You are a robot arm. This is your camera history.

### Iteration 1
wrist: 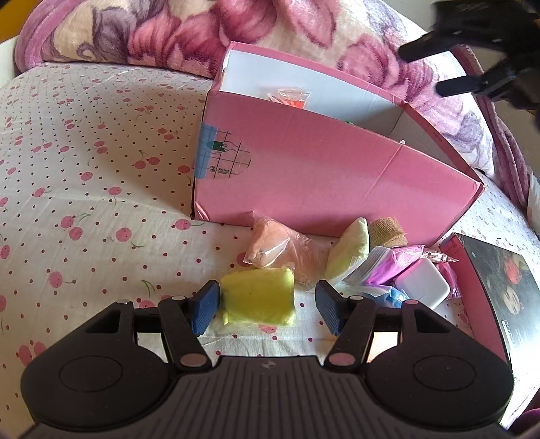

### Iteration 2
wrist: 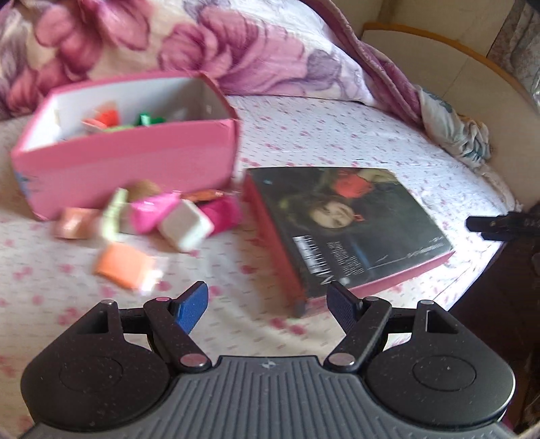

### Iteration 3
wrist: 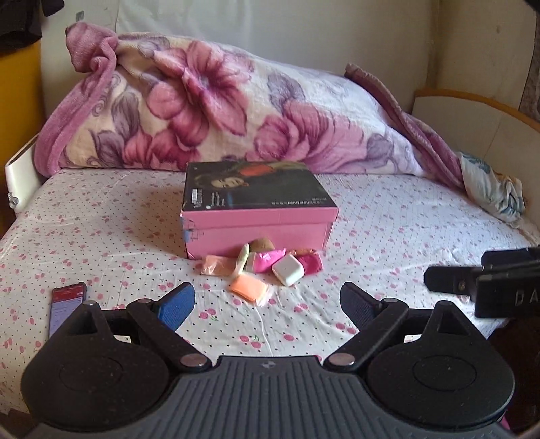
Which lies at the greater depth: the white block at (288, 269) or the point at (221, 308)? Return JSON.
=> {"result": "white block at (288, 269)"}
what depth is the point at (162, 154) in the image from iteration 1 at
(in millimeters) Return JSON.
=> {"result_mm": 244}
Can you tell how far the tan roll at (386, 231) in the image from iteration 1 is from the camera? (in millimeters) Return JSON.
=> {"result_mm": 196}
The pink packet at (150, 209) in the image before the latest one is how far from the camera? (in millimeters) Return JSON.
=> {"result_mm": 253}
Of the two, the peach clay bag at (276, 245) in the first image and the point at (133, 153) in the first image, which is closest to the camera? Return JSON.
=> {"result": "peach clay bag at (276, 245) in the first image"}
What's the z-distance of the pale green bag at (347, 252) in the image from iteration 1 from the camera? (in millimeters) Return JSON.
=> {"result_mm": 181}
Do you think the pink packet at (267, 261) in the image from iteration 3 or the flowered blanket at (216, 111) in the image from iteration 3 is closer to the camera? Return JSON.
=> {"result": "pink packet"}
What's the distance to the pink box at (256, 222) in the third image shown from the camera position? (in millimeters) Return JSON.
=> {"result_mm": 450}
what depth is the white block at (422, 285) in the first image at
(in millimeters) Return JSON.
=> {"result_mm": 187}
